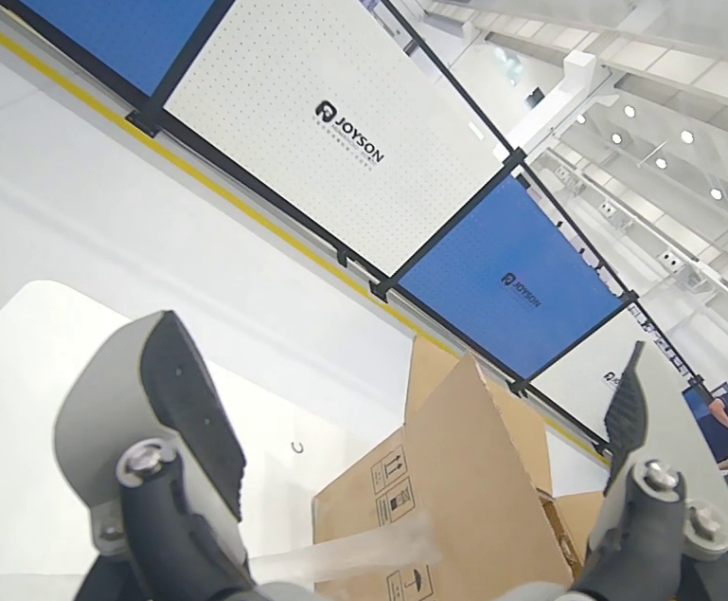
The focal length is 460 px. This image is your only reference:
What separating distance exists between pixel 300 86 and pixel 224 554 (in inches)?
90.33

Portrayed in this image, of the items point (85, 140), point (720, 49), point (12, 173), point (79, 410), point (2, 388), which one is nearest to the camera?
point (79, 410)

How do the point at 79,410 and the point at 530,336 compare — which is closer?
the point at 79,410

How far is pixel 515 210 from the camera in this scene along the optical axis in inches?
101.80

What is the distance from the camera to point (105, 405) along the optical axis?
88 mm

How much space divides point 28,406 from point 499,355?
3.121 meters

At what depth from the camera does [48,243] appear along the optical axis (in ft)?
4.378

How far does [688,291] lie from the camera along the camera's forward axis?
18.872 feet

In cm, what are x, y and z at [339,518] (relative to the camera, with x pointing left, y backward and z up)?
(2.6, -46.7, -22.9)

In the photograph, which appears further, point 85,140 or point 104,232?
point 85,140

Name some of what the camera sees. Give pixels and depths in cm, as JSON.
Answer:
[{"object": "box", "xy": [447, 489], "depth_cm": 35.7}]

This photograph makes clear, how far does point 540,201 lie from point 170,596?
113.71 inches

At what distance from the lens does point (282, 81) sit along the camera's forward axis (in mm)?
2101

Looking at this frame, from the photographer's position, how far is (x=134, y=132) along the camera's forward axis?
2.078m

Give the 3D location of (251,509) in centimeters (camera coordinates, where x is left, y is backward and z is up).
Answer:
(11.8, -47.1, -21.8)

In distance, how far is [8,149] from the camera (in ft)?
4.857

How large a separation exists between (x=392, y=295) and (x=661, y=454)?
2.797 meters

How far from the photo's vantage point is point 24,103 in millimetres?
1686
